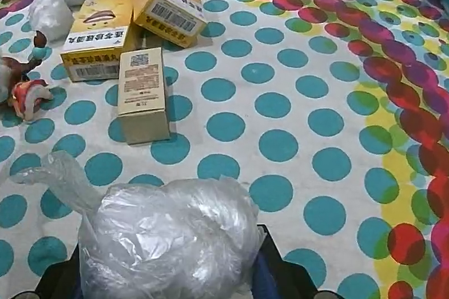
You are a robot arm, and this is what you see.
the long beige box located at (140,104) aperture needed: 2.9 cm.
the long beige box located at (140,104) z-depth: 20.6 cm.
